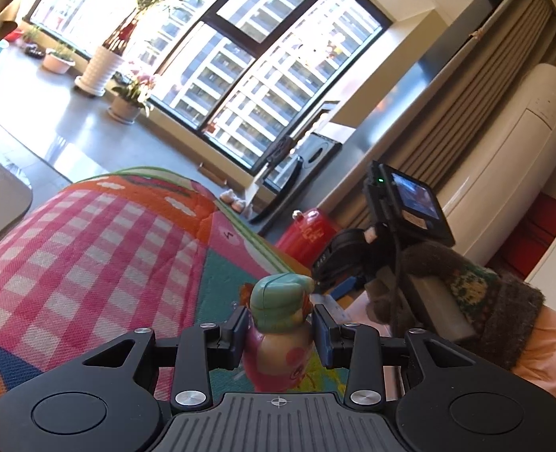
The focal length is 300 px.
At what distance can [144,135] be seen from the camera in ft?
7.157

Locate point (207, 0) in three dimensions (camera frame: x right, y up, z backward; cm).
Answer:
(-64.8, 210.1, -211.3)

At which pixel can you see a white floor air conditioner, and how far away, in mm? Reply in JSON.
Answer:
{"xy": [516, 152], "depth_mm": 801}

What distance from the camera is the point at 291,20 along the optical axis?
90.83 inches

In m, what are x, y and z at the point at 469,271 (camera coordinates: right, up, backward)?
(0.192, -0.044, -0.250)

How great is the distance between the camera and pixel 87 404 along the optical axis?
0.048 meters

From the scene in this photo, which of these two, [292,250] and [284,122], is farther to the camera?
[284,122]

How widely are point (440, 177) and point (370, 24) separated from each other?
230.8cm

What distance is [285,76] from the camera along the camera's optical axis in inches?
100.53

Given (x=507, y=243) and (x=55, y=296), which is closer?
(x=55, y=296)

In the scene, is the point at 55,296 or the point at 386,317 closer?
the point at 55,296

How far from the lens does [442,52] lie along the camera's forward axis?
1035 mm

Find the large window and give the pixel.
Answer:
[257, 77]

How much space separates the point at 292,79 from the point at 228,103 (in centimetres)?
64.7

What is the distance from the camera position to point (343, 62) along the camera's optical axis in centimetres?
252.9

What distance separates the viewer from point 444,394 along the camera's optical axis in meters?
0.054

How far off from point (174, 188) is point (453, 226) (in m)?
0.938

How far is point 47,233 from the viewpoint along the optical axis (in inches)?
6.56

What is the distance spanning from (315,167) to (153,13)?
211.4 centimetres

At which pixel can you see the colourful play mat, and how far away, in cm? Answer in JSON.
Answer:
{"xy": [90, 256], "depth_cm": 17.2}
